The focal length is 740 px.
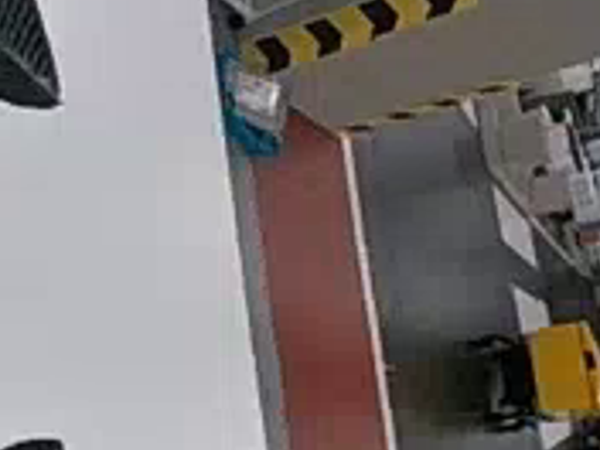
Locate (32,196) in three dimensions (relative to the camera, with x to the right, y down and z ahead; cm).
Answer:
(-13.9, -1.4, 39.5)

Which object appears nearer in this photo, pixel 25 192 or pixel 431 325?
pixel 25 192

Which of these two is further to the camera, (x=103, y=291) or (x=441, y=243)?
(x=441, y=243)

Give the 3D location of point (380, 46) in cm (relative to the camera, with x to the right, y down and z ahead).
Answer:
(26.9, -59.1, 248.6)

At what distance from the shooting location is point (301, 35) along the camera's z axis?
2.451m

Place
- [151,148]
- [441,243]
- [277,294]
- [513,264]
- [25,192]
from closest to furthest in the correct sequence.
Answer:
1. [25,192]
2. [151,148]
3. [277,294]
4. [441,243]
5. [513,264]

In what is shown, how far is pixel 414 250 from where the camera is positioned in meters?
3.973

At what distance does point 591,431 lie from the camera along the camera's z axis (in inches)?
339.93

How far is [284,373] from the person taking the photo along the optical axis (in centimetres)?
230.6

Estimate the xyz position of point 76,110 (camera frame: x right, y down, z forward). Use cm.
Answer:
(-13.0, -6.6, 44.5)

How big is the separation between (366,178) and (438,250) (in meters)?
1.145

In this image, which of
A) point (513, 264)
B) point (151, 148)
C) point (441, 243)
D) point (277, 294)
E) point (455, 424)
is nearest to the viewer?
point (151, 148)

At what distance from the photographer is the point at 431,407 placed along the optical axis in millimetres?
3590

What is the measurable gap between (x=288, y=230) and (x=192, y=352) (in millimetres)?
2092

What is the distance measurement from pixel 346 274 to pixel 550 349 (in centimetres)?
214.0

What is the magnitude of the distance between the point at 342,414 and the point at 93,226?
7.616 feet

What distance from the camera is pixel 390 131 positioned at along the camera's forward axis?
13.350ft

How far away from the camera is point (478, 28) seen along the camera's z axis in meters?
2.451

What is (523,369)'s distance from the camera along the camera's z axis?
4.655 m

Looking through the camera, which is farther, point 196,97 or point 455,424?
point 455,424

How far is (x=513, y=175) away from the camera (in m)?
7.417

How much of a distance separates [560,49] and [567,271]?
9.509m

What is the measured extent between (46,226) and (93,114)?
9.1cm
